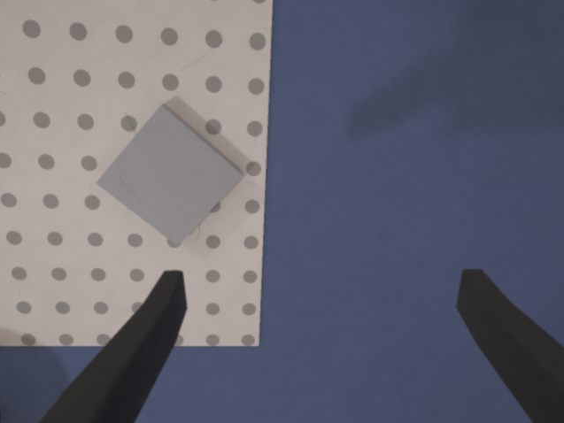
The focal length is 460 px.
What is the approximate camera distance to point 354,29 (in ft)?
0.788

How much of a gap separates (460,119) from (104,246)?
0.703 feet

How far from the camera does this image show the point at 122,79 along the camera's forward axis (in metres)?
0.238

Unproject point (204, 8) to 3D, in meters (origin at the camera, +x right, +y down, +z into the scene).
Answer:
(-0.039, -0.101, 0.231)

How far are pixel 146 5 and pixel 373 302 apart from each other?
0.693ft

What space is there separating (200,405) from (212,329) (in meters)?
0.060

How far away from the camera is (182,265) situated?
0.274 meters

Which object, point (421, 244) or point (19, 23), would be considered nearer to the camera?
point (19, 23)

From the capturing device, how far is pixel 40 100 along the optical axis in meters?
0.239

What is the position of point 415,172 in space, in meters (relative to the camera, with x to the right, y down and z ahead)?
(0.077, -0.023, 0.267)

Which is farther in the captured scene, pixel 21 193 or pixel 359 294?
pixel 359 294

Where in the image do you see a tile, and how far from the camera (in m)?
(170, 175), 0.246 m

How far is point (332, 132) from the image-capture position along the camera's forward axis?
256mm

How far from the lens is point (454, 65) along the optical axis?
250 mm

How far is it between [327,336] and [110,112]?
0.611 ft

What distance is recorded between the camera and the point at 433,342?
30.5 cm

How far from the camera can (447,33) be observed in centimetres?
24.4

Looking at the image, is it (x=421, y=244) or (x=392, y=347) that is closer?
(x=421, y=244)
